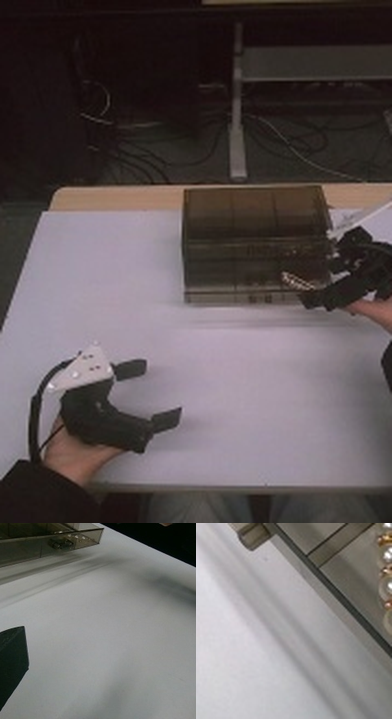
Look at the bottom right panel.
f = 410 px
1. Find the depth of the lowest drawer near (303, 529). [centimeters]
Approximately 21.2 cm.
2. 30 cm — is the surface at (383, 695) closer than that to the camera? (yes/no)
Yes.
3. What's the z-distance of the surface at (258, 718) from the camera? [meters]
0.187 m.
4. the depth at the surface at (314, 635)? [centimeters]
About 19.5 cm.
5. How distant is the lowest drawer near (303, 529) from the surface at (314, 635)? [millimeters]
Approximately 58 mm.
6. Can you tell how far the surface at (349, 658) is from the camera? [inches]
About 7.5 in from the camera.
